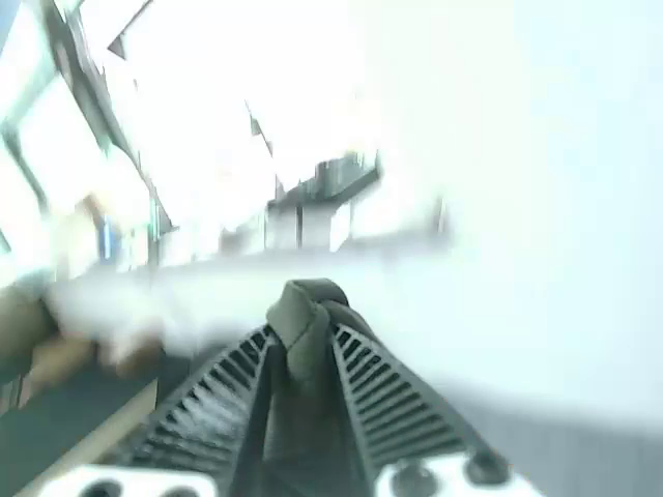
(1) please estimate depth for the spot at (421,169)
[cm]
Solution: Its depth is about 54.6 centimetres.
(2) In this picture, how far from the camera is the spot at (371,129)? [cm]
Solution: Its depth is about 56.5 centimetres.
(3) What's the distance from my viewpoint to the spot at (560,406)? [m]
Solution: About 0.564 metres from the camera.
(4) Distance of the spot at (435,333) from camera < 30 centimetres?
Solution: No
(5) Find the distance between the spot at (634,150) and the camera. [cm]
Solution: Estimated at 40.1 centimetres.
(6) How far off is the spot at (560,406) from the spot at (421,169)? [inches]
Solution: Looks like 13.0 inches.
